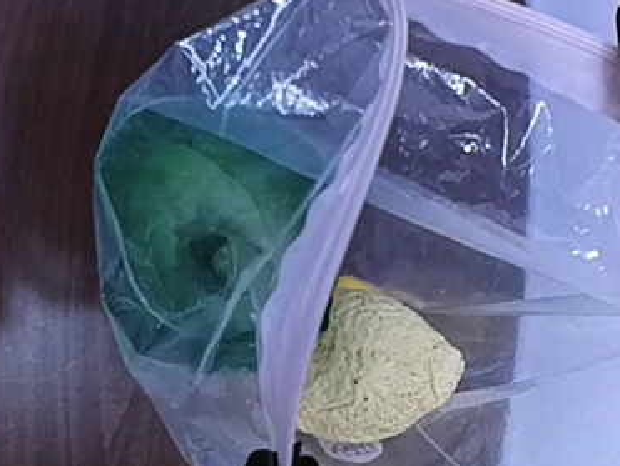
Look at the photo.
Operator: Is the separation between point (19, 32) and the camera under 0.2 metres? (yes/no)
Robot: No
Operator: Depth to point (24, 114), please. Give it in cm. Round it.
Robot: It's roughly 31 centimetres from the lens.
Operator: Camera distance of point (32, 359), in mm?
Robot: It's roughly 316 millimetres from the lens.
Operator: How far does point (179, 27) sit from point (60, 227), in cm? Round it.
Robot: Somewhere around 16 centimetres.
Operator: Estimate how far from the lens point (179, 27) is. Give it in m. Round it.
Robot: The camera is 0.37 metres from point (179, 27).
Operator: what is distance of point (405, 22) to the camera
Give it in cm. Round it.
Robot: Close to 11 centimetres.
